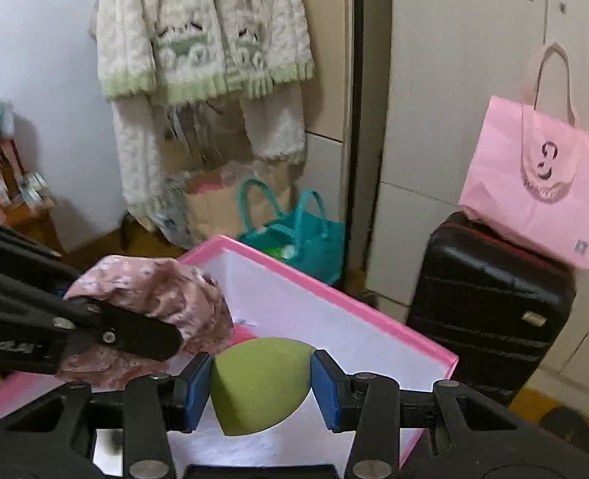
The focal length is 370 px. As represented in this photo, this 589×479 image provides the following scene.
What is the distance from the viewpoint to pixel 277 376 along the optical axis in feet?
0.456

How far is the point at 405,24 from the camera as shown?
0.744m

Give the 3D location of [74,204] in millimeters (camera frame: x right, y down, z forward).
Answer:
(-866, -157, 1316)

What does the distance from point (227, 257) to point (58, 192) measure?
127.6 centimetres

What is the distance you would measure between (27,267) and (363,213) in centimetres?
108.7

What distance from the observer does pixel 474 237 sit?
74.3cm

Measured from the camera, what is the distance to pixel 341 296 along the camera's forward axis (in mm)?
249

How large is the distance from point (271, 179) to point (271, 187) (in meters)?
0.025

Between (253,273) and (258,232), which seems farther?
(258,232)

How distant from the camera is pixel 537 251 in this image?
65.9cm

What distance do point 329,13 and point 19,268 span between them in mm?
1031

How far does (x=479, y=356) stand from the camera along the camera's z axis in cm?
75.4

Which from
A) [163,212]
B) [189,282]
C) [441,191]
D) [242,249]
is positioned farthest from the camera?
[163,212]

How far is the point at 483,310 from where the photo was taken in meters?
0.711

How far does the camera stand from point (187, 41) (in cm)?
74.6

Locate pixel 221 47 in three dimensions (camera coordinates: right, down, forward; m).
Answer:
(-0.162, -0.458, 0.805)

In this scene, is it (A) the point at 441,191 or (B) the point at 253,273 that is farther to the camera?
(A) the point at 441,191

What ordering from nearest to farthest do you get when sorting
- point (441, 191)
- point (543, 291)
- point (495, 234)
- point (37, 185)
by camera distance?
point (543, 291) → point (495, 234) → point (441, 191) → point (37, 185)

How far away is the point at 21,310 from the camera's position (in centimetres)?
9.4

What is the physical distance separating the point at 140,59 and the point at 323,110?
0.585 m

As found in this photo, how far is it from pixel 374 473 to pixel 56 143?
147.7 cm

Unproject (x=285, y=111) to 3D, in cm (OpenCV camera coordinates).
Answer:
(-2.1, -38.7, 110.2)

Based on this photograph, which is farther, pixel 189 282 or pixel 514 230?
pixel 514 230
